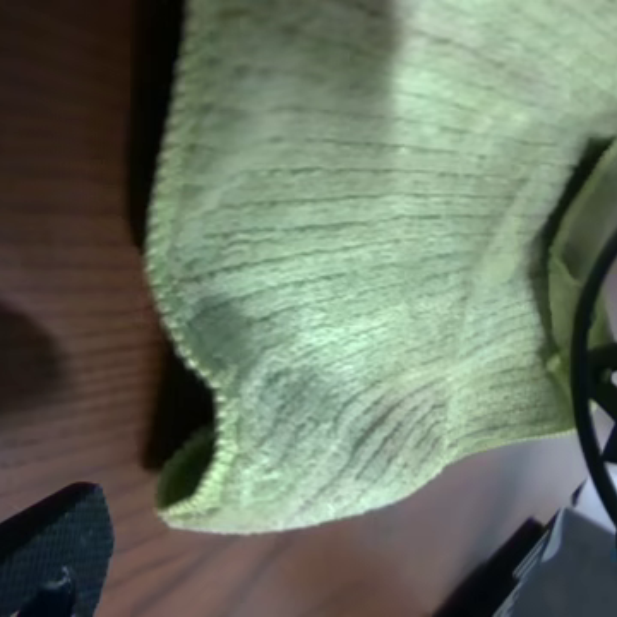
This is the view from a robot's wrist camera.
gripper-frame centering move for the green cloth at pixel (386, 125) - 0.9 cm right, 5.1 cm up
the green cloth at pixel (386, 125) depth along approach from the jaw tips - 8.1 cm
